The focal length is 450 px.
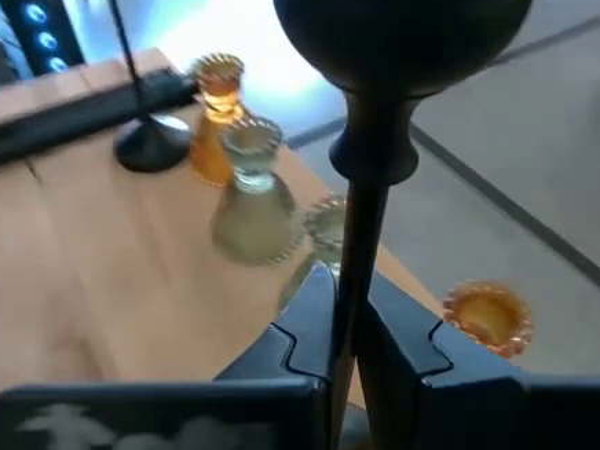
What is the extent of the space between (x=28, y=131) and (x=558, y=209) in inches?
67.94

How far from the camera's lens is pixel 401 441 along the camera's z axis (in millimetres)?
70

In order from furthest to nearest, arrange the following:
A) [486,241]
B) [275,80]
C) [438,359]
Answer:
[275,80] > [486,241] > [438,359]

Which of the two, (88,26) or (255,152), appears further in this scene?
(88,26)

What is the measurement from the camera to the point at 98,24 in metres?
2.60

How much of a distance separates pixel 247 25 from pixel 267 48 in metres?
0.30

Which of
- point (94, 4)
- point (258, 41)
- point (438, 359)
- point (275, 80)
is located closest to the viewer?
point (438, 359)

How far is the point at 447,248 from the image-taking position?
61.55 inches

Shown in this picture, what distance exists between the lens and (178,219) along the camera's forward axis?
35.7cm

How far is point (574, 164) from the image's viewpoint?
6.058ft

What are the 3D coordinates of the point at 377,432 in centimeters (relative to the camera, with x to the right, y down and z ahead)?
(1.4, 3.9, 8.3)

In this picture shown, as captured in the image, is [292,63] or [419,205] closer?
[419,205]

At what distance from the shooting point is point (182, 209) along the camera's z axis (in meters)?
0.36

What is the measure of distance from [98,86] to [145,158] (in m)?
0.41

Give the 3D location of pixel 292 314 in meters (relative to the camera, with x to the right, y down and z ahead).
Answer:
(-0.001, 0.016, 0.079)

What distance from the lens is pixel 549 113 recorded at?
6.793 feet

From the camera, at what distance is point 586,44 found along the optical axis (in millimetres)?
2479

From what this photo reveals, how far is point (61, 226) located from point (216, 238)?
123 mm

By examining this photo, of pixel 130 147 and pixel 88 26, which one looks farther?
pixel 88 26

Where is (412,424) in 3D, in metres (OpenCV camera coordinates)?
(0.016, 0.029, 0.065)

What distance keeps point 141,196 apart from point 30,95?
1.521 ft

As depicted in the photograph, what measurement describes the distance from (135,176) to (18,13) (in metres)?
2.00

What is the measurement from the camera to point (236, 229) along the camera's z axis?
12.69 inches
